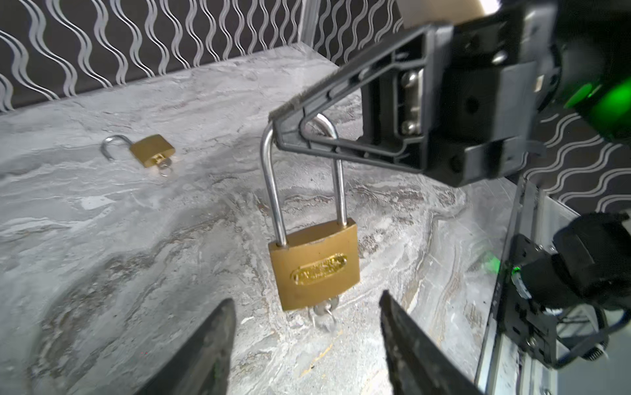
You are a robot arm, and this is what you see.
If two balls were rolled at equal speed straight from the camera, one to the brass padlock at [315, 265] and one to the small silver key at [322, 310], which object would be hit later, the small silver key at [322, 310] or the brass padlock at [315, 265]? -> the small silver key
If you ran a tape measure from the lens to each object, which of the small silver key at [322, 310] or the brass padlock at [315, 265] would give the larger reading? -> the small silver key
